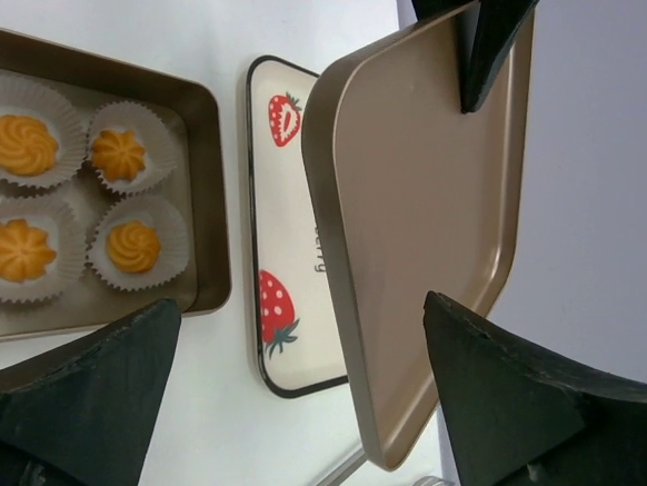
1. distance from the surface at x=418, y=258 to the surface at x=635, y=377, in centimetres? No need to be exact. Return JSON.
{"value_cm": 42}
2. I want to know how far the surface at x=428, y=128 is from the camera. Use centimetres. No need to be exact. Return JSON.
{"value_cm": 18}
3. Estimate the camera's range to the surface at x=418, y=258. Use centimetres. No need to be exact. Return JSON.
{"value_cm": 20}
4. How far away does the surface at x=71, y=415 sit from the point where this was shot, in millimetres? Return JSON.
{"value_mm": 82}
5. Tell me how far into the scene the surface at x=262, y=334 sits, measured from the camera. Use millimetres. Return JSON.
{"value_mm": 426}
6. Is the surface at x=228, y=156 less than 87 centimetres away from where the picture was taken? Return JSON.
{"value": true}
